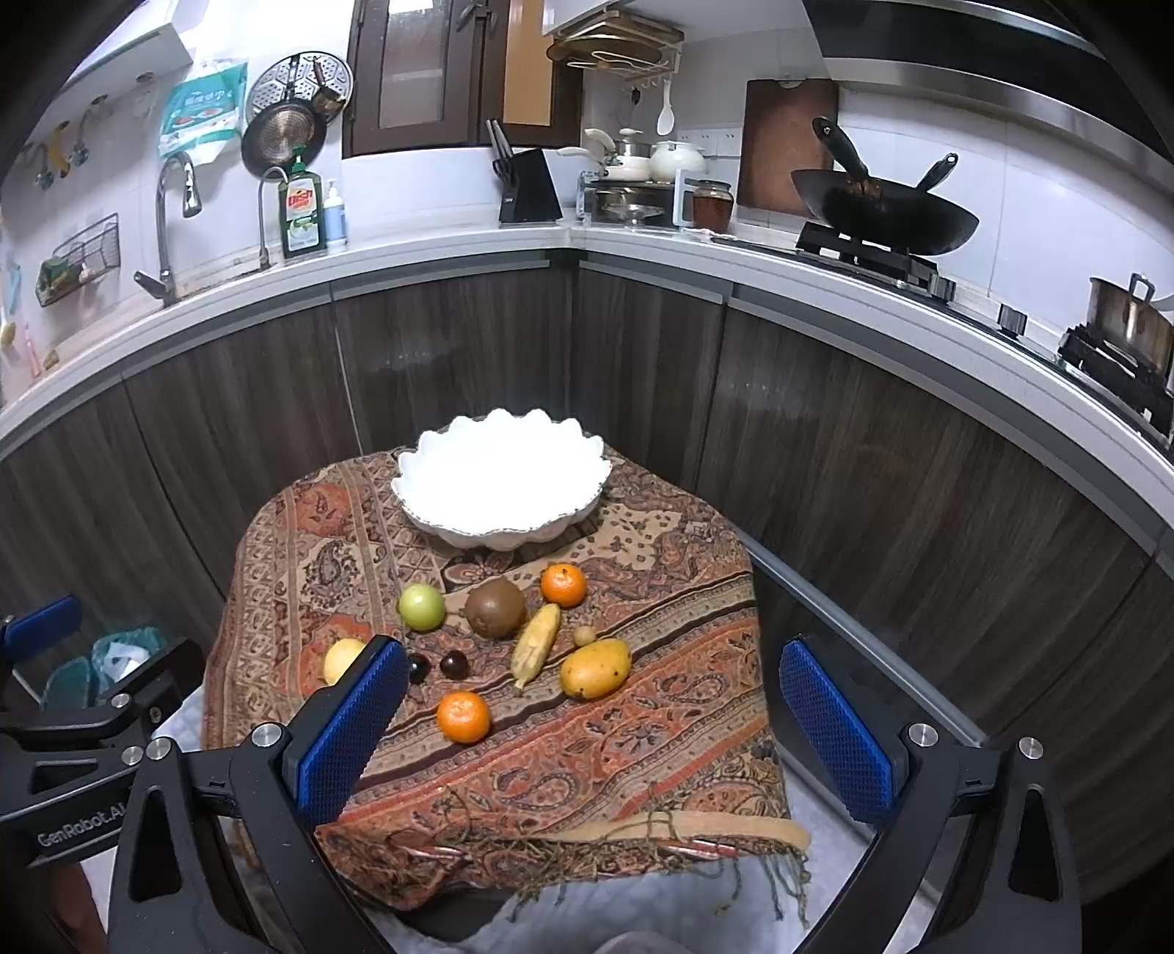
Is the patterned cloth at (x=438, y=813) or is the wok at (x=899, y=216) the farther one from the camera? wok
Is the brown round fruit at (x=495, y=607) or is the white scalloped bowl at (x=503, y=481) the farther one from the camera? white scalloped bowl
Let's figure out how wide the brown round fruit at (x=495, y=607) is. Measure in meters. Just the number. 0.060
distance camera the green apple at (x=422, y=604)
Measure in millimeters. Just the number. 422
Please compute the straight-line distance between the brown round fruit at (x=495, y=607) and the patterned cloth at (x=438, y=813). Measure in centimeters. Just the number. 20.0
